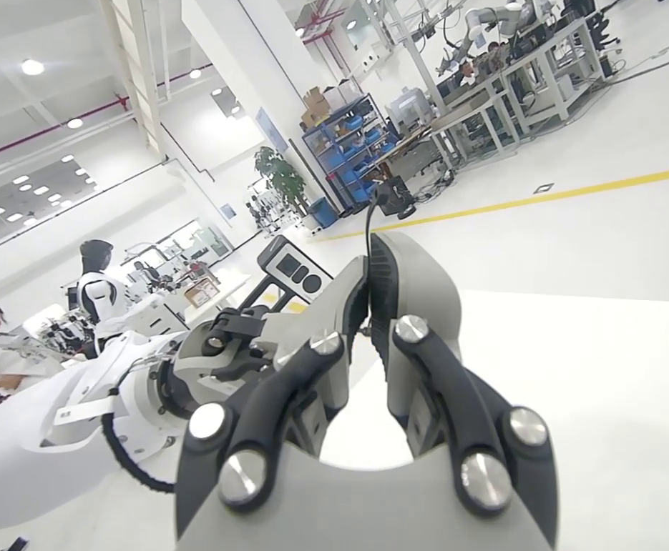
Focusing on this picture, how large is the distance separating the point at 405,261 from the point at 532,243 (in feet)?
6.798

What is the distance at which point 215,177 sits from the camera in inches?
262.10

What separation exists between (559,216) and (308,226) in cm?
433.7

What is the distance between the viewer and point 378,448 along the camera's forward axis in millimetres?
466

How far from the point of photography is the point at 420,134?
3788 mm

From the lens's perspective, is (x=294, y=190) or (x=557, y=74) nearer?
(x=557, y=74)

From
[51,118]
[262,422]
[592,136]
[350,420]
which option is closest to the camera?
[262,422]

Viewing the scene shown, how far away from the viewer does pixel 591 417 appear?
32.2cm

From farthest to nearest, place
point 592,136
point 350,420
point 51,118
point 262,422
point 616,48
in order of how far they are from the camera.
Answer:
point 51,118 → point 616,48 → point 592,136 → point 350,420 → point 262,422

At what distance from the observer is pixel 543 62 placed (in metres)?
2.809

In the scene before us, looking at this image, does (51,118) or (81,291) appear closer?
(81,291)

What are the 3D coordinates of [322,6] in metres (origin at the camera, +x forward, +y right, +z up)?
(5.846, -0.213, 5.243)

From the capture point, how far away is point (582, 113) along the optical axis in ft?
9.578

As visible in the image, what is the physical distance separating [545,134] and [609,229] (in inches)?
85.50

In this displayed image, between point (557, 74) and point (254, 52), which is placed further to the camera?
point (254, 52)

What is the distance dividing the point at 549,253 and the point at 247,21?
15.575ft

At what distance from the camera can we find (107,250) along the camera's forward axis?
2612 mm

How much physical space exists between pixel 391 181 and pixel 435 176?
0.672 meters

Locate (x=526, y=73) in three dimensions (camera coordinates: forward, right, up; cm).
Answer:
(305.8, 207.2, 218.1)

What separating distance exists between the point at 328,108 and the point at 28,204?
5.606 metres

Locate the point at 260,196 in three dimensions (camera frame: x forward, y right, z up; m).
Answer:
(6.358, -1.418, 1.597)

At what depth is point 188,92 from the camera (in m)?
6.396

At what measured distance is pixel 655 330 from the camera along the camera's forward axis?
344 millimetres
